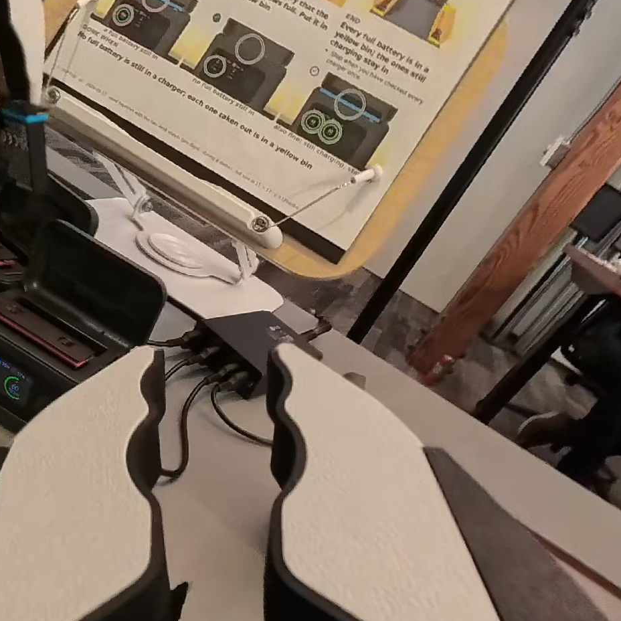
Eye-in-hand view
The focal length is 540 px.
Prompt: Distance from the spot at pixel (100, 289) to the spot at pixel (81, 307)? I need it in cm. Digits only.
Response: 1.8

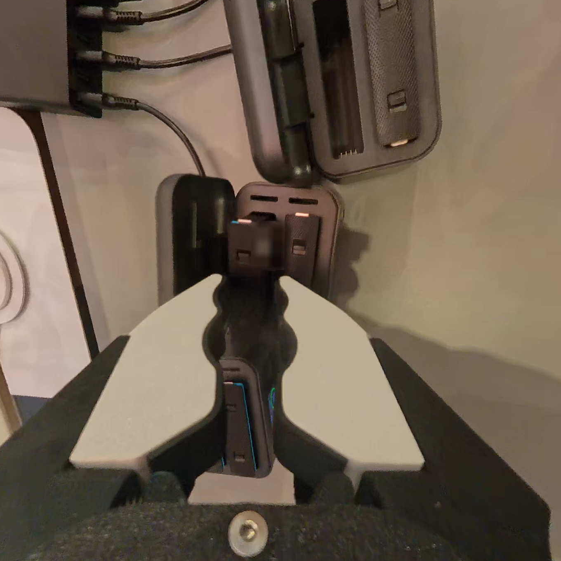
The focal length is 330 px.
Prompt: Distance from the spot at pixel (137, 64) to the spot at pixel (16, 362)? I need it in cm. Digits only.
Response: 26.0

